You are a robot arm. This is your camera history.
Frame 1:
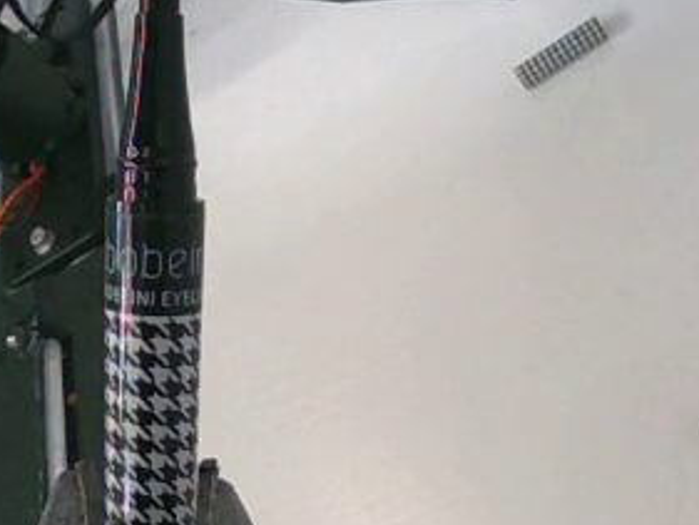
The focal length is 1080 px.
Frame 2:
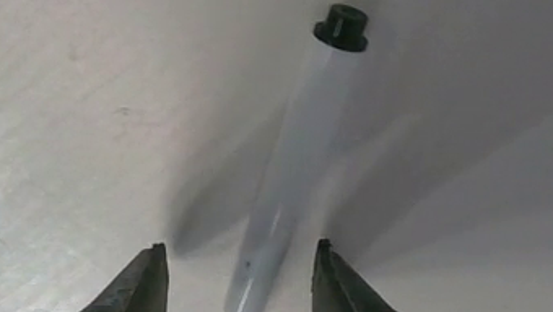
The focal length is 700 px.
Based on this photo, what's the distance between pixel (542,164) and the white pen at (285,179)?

4.9 cm

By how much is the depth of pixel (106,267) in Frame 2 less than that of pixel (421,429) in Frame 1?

23.7 cm

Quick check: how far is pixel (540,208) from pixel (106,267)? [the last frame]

9.4 cm

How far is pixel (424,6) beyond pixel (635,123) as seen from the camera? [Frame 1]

8.6 cm

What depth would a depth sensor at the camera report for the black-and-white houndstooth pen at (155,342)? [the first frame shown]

10.1 cm

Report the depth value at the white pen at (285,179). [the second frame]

14.1 cm

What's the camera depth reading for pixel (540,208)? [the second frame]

13.7 cm

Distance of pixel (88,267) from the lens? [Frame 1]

53.6 cm

